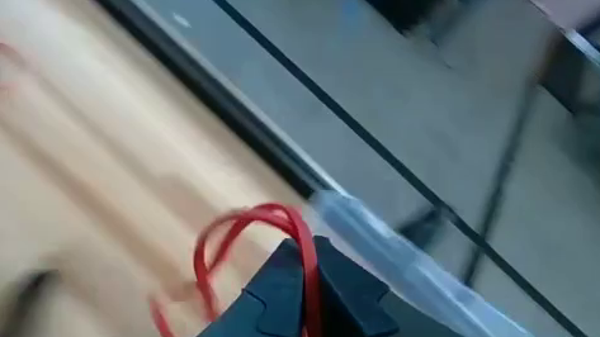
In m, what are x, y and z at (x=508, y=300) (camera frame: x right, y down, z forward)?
(0.880, 0.564, 1.785)

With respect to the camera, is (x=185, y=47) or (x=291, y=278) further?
(x=185, y=47)

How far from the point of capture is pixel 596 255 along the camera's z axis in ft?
7.760

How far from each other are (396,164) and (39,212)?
5.784 feet

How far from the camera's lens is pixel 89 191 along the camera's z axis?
266mm

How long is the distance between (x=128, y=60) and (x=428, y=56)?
100.56 inches

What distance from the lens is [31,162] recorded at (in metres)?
0.256

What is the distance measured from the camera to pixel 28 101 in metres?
0.277

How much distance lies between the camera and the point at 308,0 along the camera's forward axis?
230.0 centimetres

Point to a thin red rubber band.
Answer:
(235, 243)

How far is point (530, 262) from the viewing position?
2018mm

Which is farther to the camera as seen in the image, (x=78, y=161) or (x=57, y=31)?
(x=57, y=31)

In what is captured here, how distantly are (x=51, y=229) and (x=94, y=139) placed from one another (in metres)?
0.075

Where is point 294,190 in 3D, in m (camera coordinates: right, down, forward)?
(-0.005, 0.019, 0.357)

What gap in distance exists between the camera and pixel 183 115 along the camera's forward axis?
1.116 ft

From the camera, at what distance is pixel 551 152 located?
277.6 centimetres

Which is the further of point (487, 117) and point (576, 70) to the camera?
point (576, 70)

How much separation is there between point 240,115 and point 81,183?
0.453ft
